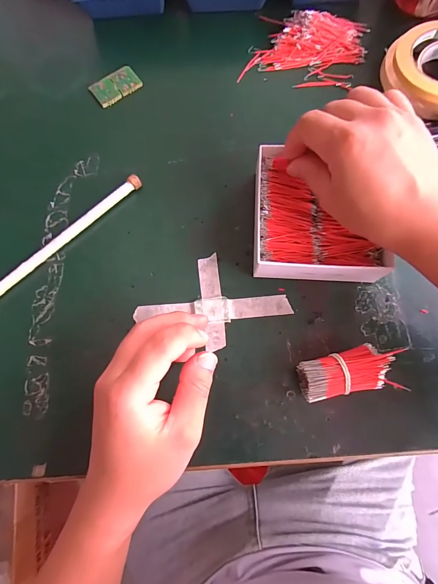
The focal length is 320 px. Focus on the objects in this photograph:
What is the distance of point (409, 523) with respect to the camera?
0.40 m

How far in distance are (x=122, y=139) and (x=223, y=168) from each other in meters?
0.11

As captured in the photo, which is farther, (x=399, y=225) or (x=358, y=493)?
(x=358, y=493)

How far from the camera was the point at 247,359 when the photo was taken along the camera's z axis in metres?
0.28

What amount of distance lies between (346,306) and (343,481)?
244 mm

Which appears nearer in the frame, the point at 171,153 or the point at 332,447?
the point at 332,447

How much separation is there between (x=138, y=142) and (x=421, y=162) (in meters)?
0.26

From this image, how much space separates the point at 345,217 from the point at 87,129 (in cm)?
28.0

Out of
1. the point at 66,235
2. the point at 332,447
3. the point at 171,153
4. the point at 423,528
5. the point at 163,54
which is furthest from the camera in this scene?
the point at 423,528

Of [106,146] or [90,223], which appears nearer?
[90,223]

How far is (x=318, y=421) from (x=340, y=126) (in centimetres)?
22.5

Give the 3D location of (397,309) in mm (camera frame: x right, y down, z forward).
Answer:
(161, 15, 288)

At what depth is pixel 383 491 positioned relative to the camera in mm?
390

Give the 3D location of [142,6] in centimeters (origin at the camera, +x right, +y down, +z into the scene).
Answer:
(-8.8, -33.0, 36.9)

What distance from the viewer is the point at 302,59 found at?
35.0 cm

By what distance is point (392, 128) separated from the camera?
0.670ft

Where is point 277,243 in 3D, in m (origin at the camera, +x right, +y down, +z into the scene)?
(0.051, -0.042, 0.276)

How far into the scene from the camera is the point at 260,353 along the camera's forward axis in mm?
279

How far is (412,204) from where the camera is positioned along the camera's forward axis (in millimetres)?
206

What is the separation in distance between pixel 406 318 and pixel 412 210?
0.390ft

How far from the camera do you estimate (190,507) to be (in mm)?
388

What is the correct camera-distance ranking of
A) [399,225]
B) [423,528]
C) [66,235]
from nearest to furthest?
1. [399,225]
2. [66,235]
3. [423,528]

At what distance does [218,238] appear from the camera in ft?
1.00
